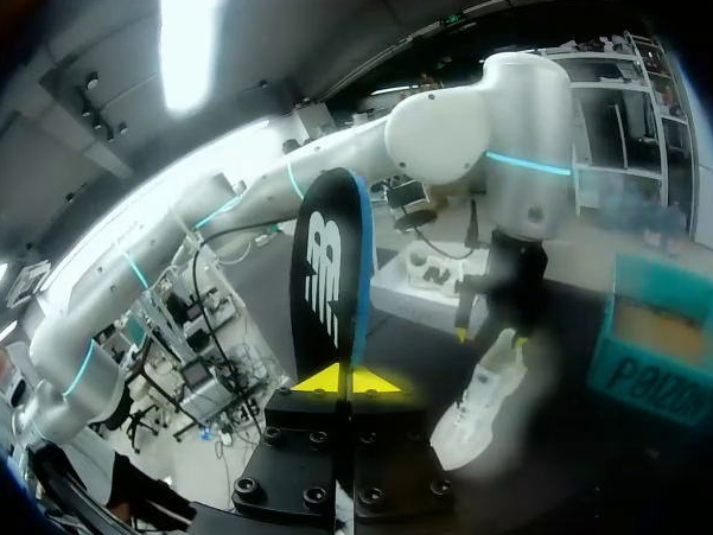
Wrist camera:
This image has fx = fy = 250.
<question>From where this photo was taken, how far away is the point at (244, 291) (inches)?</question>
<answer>60.5 in</answer>
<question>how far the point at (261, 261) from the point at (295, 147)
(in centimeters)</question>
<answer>340.7 cm</answer>
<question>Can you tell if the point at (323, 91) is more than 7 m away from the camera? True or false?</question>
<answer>False</answer>
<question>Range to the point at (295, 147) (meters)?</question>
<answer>4.418 m</answer>
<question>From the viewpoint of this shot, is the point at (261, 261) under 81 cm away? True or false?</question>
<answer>False</answer>
